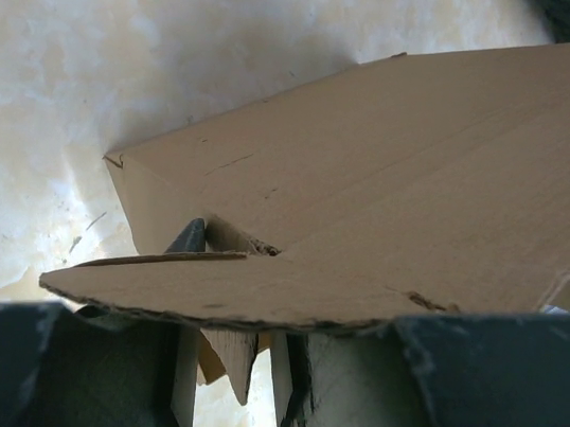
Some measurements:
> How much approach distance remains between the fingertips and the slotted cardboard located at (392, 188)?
0.3 in
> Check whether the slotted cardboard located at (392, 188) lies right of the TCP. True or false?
true
